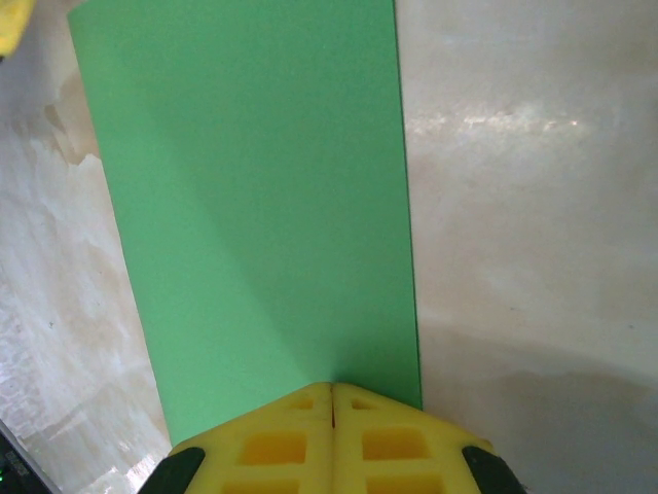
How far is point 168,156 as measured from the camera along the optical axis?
0.347ft

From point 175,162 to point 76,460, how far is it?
25.4 centimetres

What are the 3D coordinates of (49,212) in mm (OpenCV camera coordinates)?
(-115, -16, 165)

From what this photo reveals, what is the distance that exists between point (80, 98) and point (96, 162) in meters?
0.019

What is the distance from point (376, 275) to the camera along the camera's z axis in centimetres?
7.7

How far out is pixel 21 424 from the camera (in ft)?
1.099

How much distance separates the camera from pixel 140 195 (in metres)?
0.118

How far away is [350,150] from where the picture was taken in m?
0.073

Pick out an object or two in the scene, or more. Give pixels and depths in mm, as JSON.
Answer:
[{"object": "green paper", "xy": [257, 206], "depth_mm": 91}]

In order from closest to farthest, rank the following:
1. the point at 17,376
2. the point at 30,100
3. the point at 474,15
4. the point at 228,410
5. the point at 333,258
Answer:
the point at 474,15 < the point at 333,258 < the point at 228,410 < the point at 30,100 < the point at 17,376

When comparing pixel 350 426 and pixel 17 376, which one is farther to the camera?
pixel 17 376

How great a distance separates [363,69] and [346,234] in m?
0.029

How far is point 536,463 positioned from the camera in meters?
0.068

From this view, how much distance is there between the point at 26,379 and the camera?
27.8 centimetres

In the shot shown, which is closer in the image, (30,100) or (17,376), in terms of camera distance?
(30,100)

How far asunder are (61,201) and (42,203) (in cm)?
2.0

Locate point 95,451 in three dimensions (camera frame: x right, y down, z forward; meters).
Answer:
(-0.133, 0.113, 0.227)

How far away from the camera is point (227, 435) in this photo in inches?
2.66
